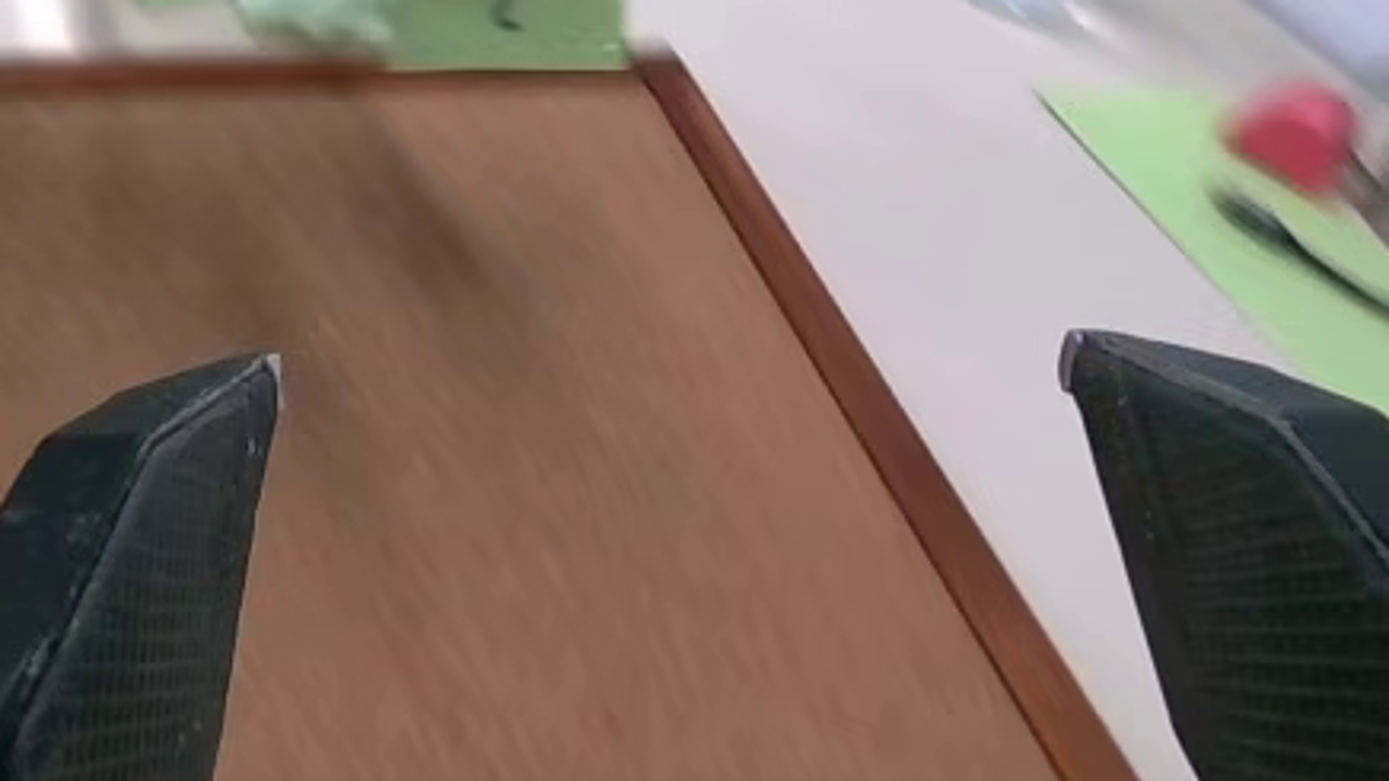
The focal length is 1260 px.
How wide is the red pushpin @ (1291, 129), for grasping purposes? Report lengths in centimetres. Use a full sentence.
From the image, the width of the red pushpin @ (1291, 129) is estimated at 4.4 cm.
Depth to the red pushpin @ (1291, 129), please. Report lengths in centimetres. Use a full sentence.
The distance between the lens and the red pushpin @ (1291, 129) is 50.1 cm.
